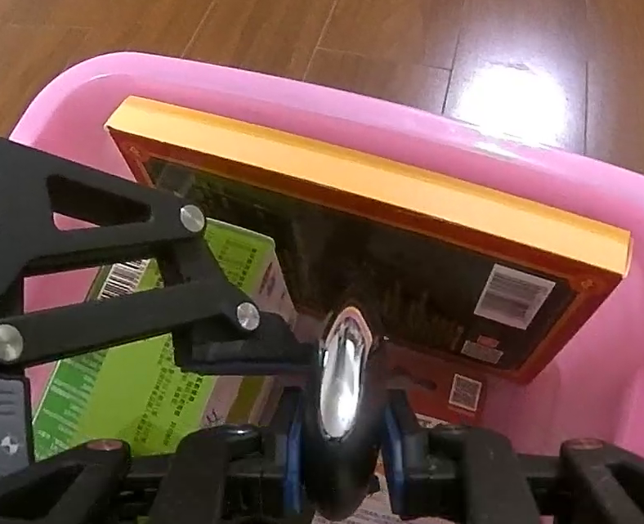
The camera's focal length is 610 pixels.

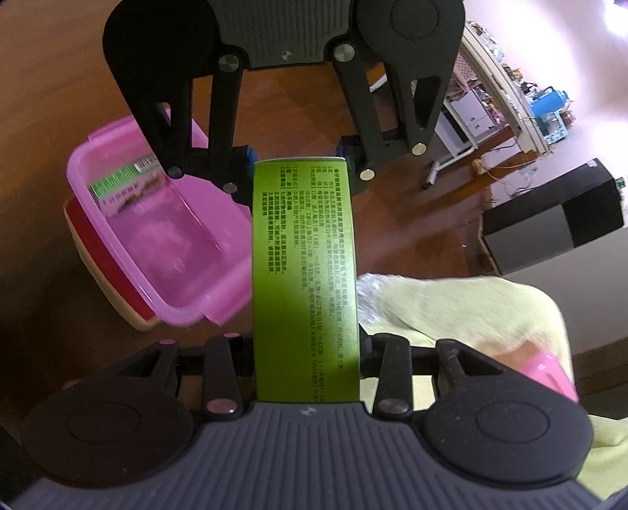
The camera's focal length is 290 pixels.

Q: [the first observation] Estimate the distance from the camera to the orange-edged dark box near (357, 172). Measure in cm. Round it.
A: About 18 centimetres.
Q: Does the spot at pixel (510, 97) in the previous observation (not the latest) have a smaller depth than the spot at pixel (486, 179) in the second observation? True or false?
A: True.
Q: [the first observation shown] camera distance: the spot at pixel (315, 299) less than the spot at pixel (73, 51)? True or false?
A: True.
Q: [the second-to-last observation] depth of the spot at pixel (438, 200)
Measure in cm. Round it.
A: About 17 centimetres.
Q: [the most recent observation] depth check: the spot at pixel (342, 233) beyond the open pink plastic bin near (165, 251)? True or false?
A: False.
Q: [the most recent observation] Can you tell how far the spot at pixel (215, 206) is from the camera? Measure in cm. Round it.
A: About 36 centimetres.
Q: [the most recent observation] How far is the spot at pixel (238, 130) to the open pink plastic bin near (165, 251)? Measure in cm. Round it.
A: About 53 centimetres.
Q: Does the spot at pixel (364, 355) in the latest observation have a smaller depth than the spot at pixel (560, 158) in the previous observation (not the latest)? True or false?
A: True.
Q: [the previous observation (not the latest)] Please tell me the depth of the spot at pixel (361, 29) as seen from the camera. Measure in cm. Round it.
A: About 63 centimetres.
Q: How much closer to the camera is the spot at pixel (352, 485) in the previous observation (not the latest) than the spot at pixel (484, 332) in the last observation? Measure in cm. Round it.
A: 17 centimetres.
